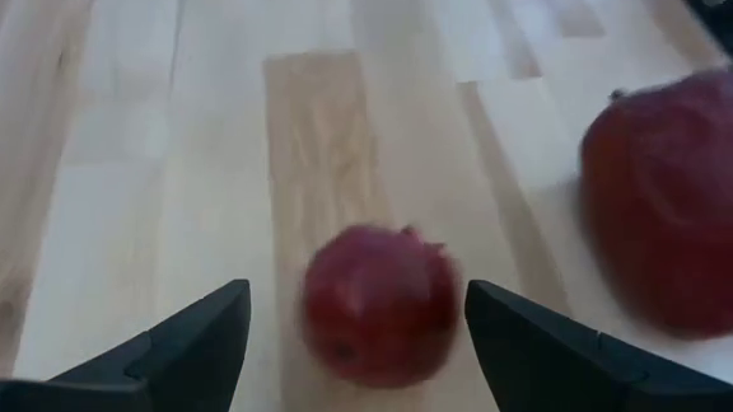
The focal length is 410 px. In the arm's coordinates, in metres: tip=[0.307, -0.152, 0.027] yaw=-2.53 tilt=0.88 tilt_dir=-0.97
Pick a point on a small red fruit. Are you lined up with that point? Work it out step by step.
Small red fruit: at (379, 303)
Going straight down, the gripper lands at: (366, 298)
Offset right in the picture ≈ 0.002 m
Offset up in the picture ≈ -0.004 m
Picture right, in the arm's axes = (cos(yaw), sin(yaw)) = (cos(-2.53), sin(-2.53)) = (-0.819, -0.574)
Picture up, in the arm's axes = (-sin(yaw), cos(yaw)) = (0.574, -0.819)
Move = offset right * picture right + offset up * picture up = 0.002 * (-0.819, -0.574) + (-0.004) * (0.574, -0.819) = (-0.004, 0.002) m
Target = tip + move = (0.307, -0.152) + (-0.004, 0.002) = (0.303, -0.150) m
Distance to move = sqrt((-0.004)^2 + 0.002^2) = 0.004 m
Lined up (within 0.02 m)? 0.004 < 0.02, so yes
